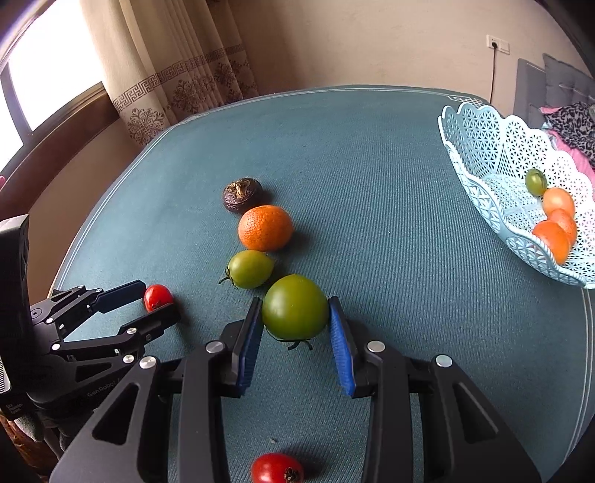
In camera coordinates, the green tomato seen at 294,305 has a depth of 10 cm.
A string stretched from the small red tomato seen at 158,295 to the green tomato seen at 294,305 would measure 12 cm.
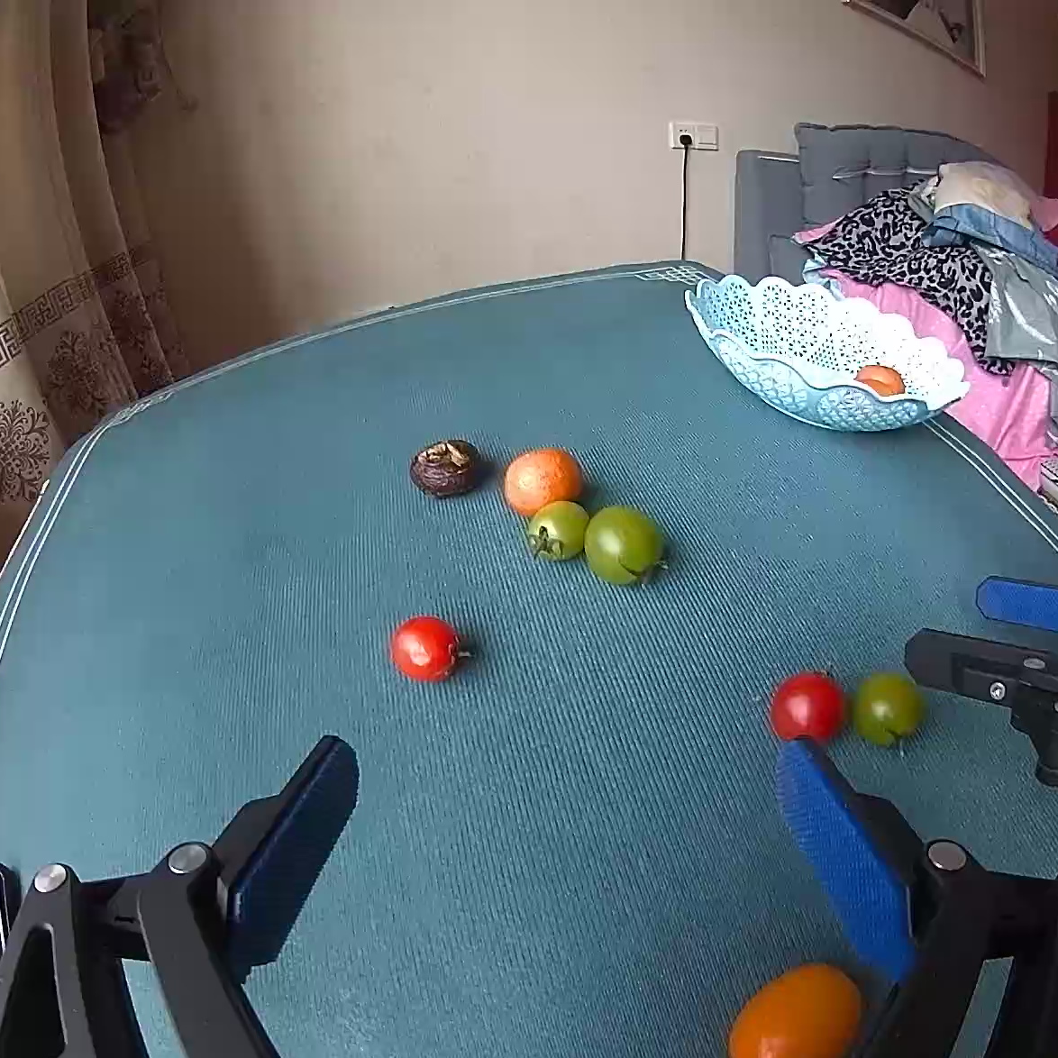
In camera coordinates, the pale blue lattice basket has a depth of 41 cm.
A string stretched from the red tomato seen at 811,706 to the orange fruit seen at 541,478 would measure 16 cm.
